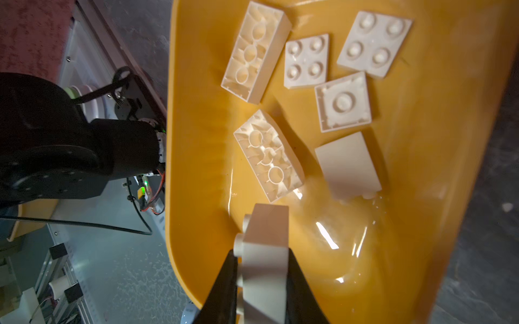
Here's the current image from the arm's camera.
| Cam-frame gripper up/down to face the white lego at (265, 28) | up |
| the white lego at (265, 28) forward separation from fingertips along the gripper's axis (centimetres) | 10.2 |
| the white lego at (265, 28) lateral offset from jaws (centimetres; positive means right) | 0.9 |
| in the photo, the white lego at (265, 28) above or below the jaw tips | above |
